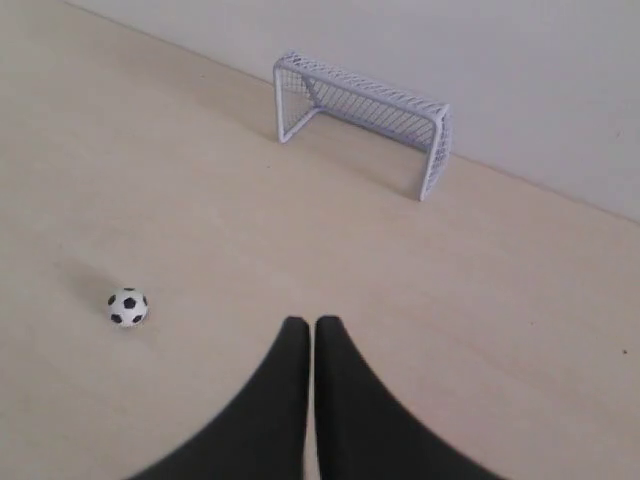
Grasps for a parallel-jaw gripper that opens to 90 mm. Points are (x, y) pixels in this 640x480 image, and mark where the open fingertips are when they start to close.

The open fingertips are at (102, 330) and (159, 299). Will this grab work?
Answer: Yes

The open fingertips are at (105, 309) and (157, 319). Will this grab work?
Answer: Yes

